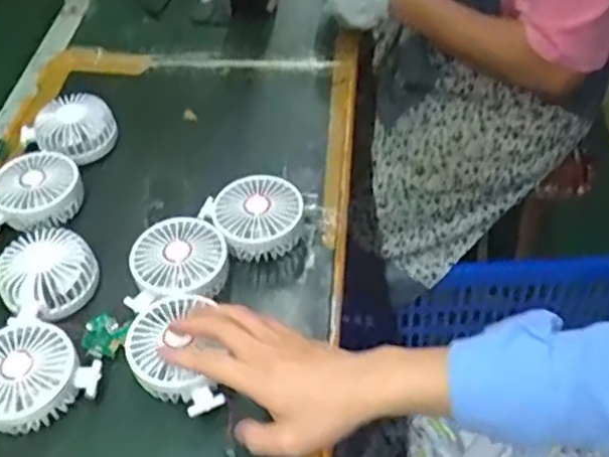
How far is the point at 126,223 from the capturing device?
27.19 inches

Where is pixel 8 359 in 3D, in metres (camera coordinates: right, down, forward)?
(-0.237, 0.105, 0.546)

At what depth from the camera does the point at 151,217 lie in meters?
0.693

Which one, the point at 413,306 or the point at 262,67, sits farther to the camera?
the point at 413,306

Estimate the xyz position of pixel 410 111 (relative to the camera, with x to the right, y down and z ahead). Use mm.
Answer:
(141, -156, 916)

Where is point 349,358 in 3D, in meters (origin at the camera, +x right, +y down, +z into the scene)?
(0.033, 0.096, 0.504)

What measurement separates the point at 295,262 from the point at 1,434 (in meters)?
0.289

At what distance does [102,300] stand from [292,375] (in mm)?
226

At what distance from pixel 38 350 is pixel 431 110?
0.568m

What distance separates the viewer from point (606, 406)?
451 millimetres

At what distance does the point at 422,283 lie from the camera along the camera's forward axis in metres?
1.019

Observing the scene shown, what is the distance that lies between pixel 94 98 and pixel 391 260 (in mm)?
483

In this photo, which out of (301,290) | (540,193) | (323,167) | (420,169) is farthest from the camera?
(540,193)

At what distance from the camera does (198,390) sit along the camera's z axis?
21.17 inches

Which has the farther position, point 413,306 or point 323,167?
point 413,306

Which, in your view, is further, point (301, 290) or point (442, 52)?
point (442, 52)

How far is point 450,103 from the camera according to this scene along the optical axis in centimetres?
87.0

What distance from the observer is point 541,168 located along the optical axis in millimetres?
967

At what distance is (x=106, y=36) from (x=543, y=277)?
28.81 inches

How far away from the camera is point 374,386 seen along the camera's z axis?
1.588 feet

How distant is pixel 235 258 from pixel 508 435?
294 millimetres

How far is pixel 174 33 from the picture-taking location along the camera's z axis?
2.864 feet

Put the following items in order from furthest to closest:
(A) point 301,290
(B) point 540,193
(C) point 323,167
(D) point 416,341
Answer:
1. (D) point 416,341
2. (B) point 540,193
3. (C) point 323,167
4. (A) point 301,290
